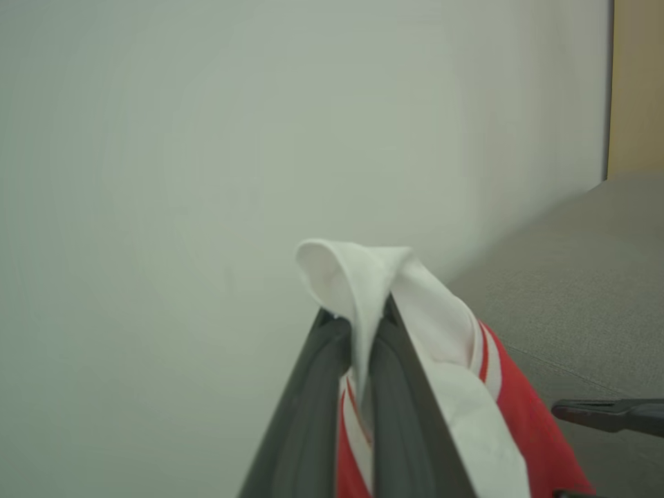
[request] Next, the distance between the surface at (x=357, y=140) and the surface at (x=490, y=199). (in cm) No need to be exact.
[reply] 47
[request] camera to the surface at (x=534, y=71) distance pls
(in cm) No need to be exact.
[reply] 90
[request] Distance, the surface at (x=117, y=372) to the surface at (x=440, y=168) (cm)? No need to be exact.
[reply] 74
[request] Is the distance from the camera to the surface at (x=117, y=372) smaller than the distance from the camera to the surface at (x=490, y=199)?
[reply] Yes
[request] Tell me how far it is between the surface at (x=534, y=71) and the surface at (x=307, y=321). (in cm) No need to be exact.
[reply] 92
